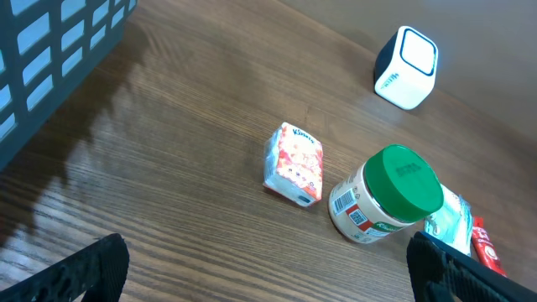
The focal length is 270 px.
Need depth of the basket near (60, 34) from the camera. 16.2 cm
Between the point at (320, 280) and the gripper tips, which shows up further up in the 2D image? the gripper tips
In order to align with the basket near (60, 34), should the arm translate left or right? left
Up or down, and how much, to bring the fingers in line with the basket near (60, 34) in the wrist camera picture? up: 6.4 cm
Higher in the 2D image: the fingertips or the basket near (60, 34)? the basket near (60, 34)
